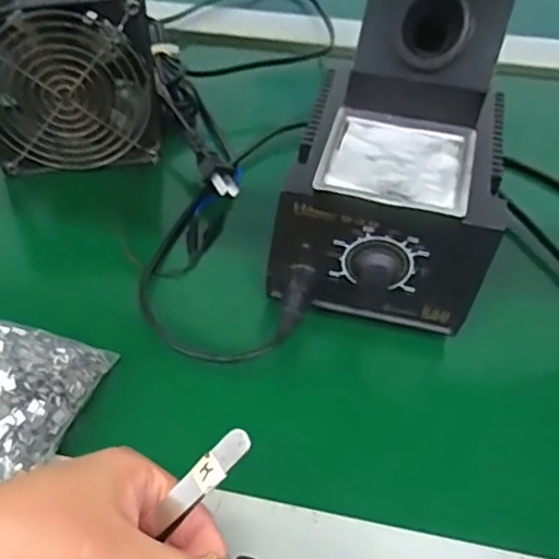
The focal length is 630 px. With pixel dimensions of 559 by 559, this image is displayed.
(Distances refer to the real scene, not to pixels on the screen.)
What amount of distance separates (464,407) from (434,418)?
0.88 inches

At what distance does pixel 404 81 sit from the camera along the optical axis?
1.205 ft

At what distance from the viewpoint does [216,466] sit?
0.20m

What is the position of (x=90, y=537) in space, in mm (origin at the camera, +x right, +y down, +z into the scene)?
(-58, 80, 182)

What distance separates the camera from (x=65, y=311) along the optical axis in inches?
22.56

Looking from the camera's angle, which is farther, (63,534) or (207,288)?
(207,288)

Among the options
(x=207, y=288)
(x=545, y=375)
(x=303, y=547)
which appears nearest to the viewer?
(x=303, y=547)

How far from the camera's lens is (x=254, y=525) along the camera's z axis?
30.8cm

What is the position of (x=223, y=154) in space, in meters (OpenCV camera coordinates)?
(-0.044, -0.092, 0.496)

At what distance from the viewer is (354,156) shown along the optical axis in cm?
34.7

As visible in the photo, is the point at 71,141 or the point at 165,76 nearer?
the point at 71,141

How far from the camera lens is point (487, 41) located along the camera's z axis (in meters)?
0.35

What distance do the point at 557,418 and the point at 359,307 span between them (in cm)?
18.1

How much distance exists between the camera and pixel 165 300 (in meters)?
0.41

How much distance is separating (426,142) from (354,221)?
0.05 metres

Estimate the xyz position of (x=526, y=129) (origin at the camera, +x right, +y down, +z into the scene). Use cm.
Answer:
(18.1, -10.8, 53.6)

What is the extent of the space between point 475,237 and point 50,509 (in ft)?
0.83

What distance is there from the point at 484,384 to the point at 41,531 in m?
0.38

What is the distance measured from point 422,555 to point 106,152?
0.34 metres

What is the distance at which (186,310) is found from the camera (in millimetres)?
410

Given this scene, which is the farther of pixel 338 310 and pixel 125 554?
pixel 338 310

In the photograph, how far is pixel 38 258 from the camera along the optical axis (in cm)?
53.9

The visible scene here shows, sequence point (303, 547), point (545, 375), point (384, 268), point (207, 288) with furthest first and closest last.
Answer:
point (545, 375), point (207, 288), point (384, 268), point (303, 547)
